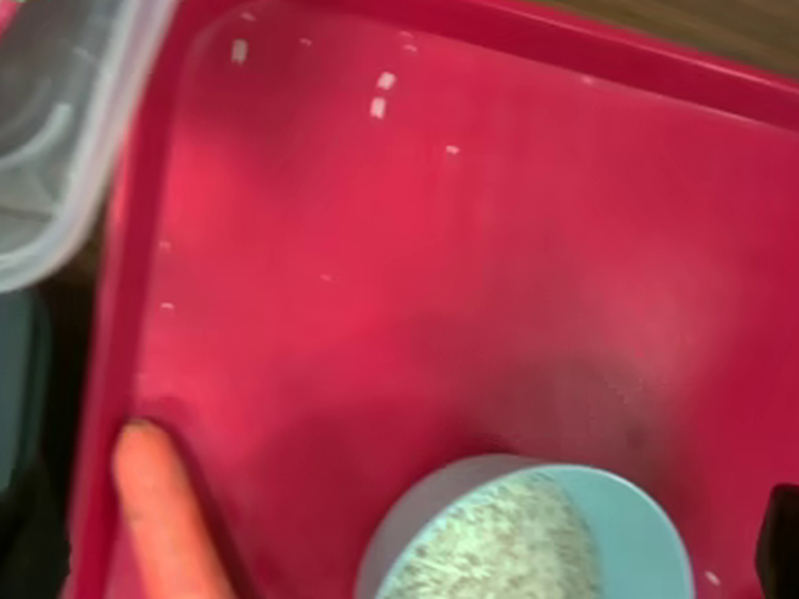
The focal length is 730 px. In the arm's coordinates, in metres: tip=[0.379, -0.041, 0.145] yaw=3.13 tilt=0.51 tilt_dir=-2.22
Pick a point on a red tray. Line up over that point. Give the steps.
Red tray: pixel (497, 229)
Where the gripper would land: (260, 343)
Gap right in the image ≈ 0.086 m
Gap up in the image ≈ 0.039 m
Image right, in the arm's axes = (cos(yaw), sin(yaw)) = (cos(3.13), sin(3.13)) = (-1.000, 0.012)
Image up, in the arm's axes = (-sin(yaw), cos(yaw)) = (-0.012, -1.000)
Move = gap right · image right + gap up · image up = 0.086 · (-1.000, 0.012) + 0.039 · (-0.012, -1.000) = (-0.086, -0.038) m
Goal = tip + move = (0.379, -0.041) + (-0.086, -0.038) = (0.293, -0.079) m
Distance to move = √((-0.086)² + (-0.038)²) = 0.094 m
Lined up to begin with (within 0.02 m)? 0.094 ≥ 0.02, so no
